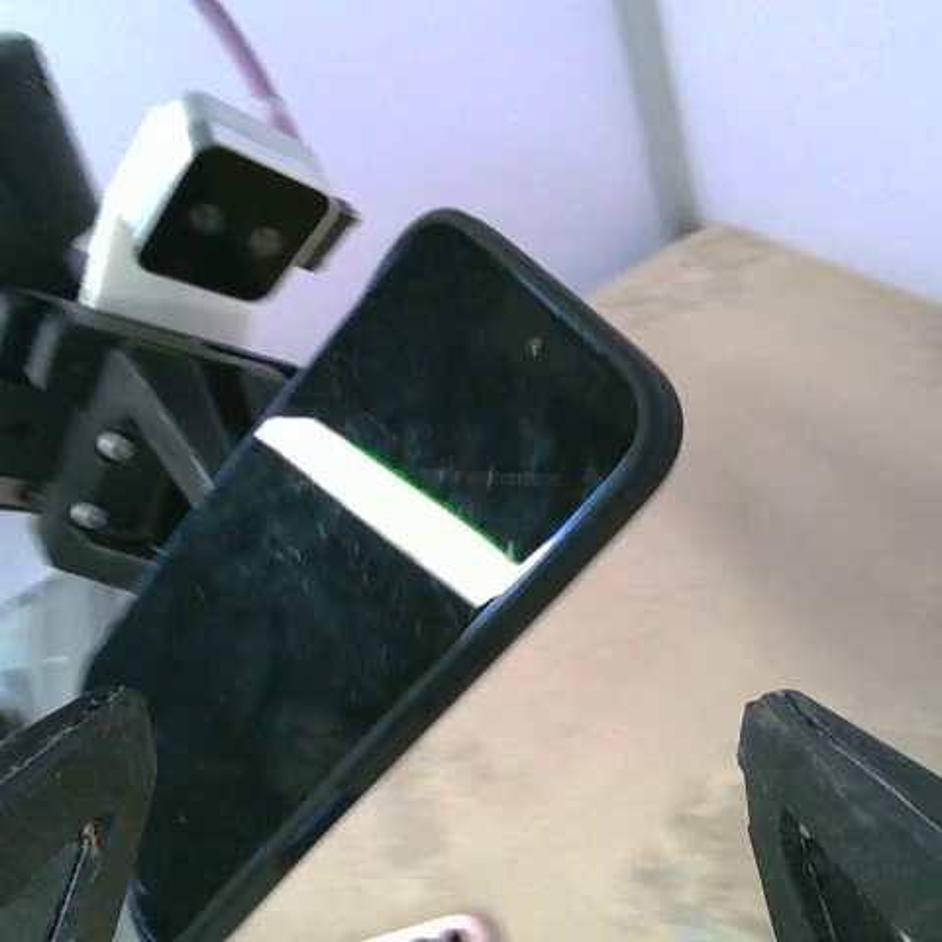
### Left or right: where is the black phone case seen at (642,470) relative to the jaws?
Should be right.

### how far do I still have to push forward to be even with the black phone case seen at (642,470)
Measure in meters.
Looks like 0.027 metres.

